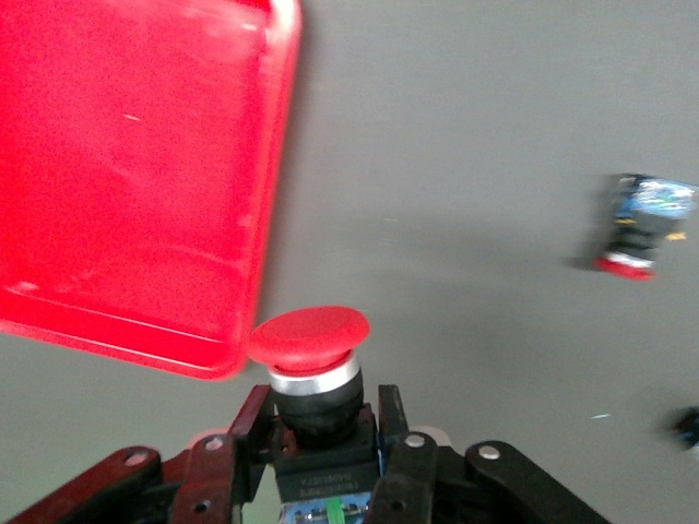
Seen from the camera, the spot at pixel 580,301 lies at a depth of 35.9 cm.
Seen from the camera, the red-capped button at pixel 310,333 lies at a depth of 12.8 cm.
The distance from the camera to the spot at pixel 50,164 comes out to 34.7 cm.
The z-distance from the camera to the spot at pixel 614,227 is 33.4 cm.
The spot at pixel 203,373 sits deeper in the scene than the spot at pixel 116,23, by 8.0 cm.
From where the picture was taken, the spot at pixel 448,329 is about 37.8 cm away.
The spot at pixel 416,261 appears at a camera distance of 35.7 cm.
